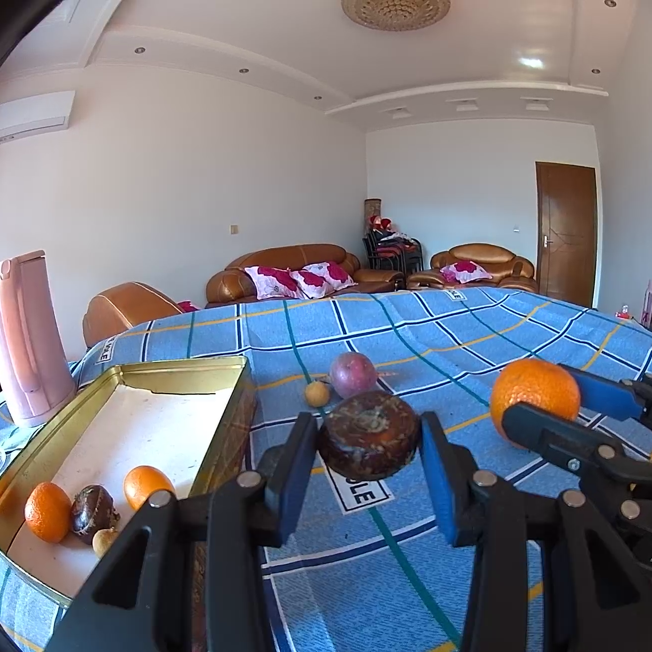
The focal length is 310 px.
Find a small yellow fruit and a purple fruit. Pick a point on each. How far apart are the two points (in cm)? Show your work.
Small yellow fruit: at (317, 394), depth: about 30.2 cm
Purple fruit: at (353, 374), depth: about 30.1 cm
Difference across the image: about 4.2 cm
Depth difference = 30.2 - 30.1 = 0.1 cm
Straight-line distance = sqrt(difference across the image^2 + depth difference^2) = sqrt(4.2^2 + 0.1^2) = 4.2 cm
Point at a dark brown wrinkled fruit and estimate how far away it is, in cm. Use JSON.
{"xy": [369, 434], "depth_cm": 10.6}
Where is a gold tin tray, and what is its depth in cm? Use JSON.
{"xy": [225, 422], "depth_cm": 20.2}
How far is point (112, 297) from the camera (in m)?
1.031
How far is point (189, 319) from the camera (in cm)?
42.9
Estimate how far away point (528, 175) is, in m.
3.292
